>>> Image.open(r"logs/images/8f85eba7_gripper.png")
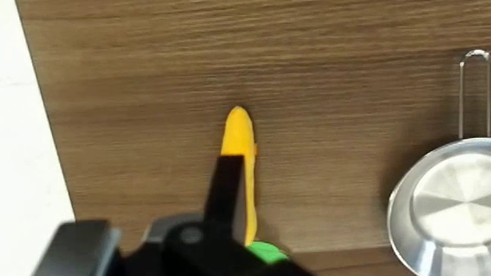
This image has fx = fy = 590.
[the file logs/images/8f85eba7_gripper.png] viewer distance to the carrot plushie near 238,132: 0.434 meters
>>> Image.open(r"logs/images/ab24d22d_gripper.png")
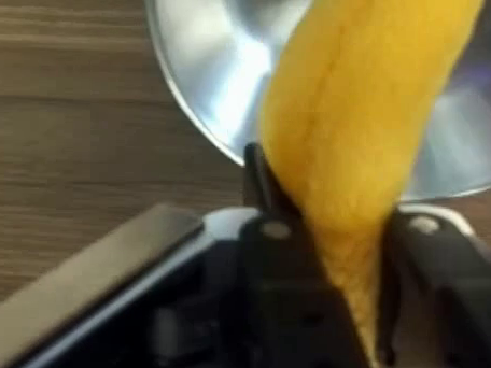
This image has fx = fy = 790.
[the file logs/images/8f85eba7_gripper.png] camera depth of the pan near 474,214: 0.464 meters
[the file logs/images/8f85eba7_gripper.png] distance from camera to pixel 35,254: 1.492 meters
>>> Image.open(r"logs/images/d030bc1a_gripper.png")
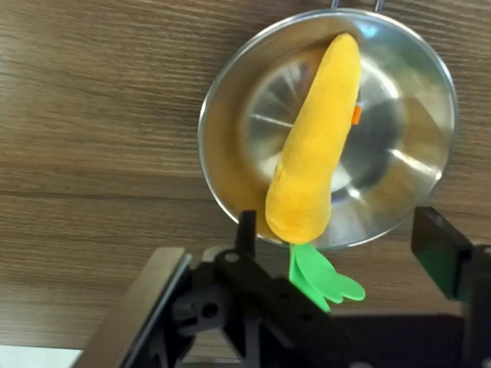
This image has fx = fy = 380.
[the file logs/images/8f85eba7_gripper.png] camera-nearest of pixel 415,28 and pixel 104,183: pixel 415,28
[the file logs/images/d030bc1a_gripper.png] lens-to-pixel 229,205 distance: 0.213 meters
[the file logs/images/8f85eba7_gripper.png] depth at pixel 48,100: 0.481 meters
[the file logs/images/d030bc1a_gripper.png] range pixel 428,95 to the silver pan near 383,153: 0.045 meters
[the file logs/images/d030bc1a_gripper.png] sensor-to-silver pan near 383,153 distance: 0.223 meters
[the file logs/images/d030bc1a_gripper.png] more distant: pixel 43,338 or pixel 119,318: pixel 43,338
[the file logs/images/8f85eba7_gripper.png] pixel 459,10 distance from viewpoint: 0.403 meters
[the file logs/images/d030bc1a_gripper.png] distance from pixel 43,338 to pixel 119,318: 0.289 meters
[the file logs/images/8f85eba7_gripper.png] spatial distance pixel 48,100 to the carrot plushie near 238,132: 0.159 meters
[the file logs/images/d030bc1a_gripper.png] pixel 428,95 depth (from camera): 0.191 meters
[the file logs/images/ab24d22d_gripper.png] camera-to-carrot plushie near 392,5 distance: 0.127 meters
